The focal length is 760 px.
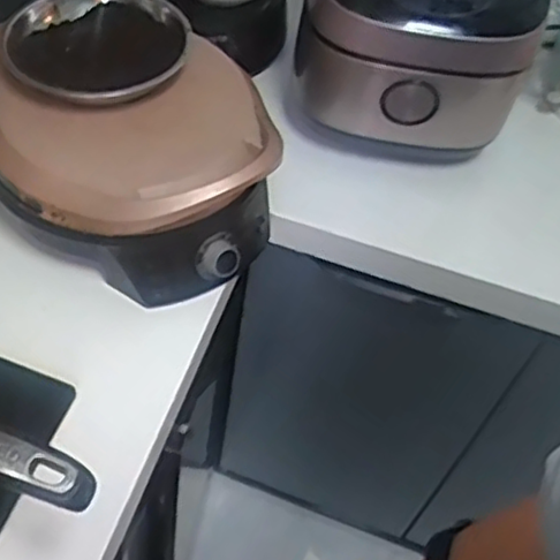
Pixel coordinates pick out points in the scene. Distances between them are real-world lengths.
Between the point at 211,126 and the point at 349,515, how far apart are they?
93.7 cm

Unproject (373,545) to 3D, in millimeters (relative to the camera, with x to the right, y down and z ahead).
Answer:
(166, 478, 1444)

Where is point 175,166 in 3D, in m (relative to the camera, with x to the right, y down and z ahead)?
(-0.099, -0.108, 0.708)

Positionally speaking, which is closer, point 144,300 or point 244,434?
point 144,300

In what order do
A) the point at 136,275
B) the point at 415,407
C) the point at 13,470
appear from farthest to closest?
1. the point at 415,407
2. the point at 136,275
3. the point at 13,470

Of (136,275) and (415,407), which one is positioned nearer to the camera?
(136,275)

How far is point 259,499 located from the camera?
146.2cm

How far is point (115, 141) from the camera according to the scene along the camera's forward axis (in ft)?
2.293

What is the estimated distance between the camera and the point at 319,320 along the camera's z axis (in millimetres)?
1048

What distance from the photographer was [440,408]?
3.716 feet

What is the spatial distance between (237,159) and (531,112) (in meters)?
0.447

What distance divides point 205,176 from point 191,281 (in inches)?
4.40

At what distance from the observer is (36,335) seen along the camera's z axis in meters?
0.714

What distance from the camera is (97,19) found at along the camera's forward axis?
76.1 cm

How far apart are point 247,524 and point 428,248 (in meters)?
0.718

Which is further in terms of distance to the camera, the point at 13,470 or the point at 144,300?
the point at 144,300

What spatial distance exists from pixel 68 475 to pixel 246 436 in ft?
3.127

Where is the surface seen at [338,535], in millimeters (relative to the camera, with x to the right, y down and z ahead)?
(103, 465, 1453)

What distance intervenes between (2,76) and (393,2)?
39.8cm

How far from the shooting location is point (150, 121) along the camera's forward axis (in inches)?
28.10

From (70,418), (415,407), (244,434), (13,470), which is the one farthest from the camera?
(244,434)

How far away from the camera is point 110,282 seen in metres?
0.754

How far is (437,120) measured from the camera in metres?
0.835
